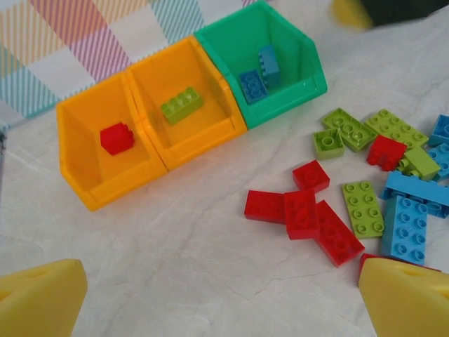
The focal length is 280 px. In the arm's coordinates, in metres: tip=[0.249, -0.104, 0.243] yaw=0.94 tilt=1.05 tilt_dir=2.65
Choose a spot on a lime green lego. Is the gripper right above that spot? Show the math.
Lime green lego: at (360, 199)
Spot straight below the gripper: (277, 321)
Offset right in the image ~ 0.108 m
Offset up in the image ~ 0.115 m
Image right, in the arm's axes = (cos(yaw), sin(yaw)) = (cos(0.94), sin(0.94)) = (0.590, 0.808)
Image up, in the arm's axes = (-sin(yaw), cos(yaw)) = (-0.808, 0.590)
Move = offset right * image right + offset up * image up = 0.108 * (0.590, 0.808) + 0.115 * (-0.808, 0.590) = (-0.029, 0.155) m
Goal = tip + move = (0.249, -0.104) + (-0.029, 0.155) = (0.220, 0.051) m
Length of the move = sqrt((-0.029)**2 + 0.155**2) = 0.158 m
Lined up (within 0.02 m)? 0.158 >= 0.02, so no
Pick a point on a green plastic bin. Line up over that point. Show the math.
Green plastic bin: at (233, 41)
Spot straight below the gripper: (277, 321)
Offset right in the image ~ -0.018 m
Offset up in the image ~ 0.398 m
Image right, in the arm's axes = (cos(yaw), sin(yaw)) = (cos(0.94), sin(0.94)) = (0.590, 0.808)
Image up, in the arm's axes = (-sin(yaw), cos(yaw)) = (-0.808, 0.590)
Move = offset right * image right + offset up * image up = -0.018 * (0.590, 0.808) + 0.398 * (-0.808, 0.590) = (-0.332, 0.220) m
Goal = tip + move = (0.249, -0.104) + (-0.332, 0.220) = (-0.083, 0.116) m
Length of the move = sqrt((-0.332)**2 + 0.220**2) = 0.398 m
Lined up before moving (within 0.02 m)? 0.398 >= 0.02, so no
